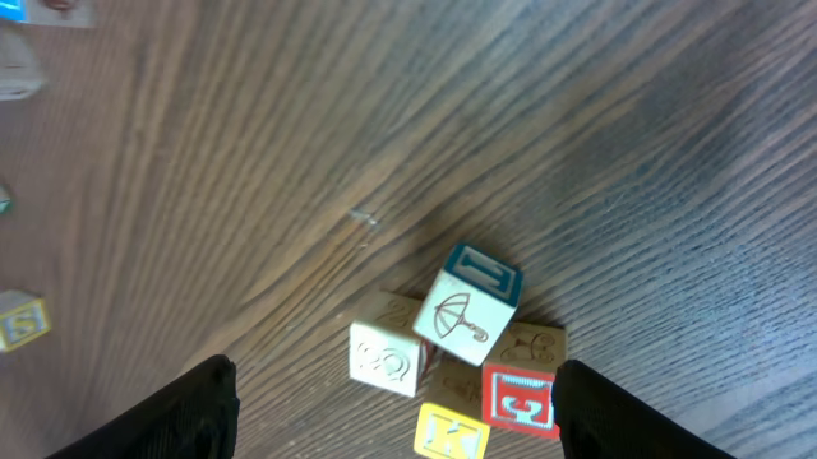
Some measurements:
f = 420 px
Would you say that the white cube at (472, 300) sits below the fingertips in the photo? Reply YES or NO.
NO.
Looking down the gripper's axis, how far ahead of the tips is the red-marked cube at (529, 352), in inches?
Roughly 2.1 in ahead of the tips.
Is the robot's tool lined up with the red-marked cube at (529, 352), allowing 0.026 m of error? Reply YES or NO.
NO.
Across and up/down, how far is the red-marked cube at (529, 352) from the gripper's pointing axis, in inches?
Shift 1.9 in to the right and 1.5 in down.
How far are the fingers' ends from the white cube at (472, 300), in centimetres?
It measures 5.9 cm.
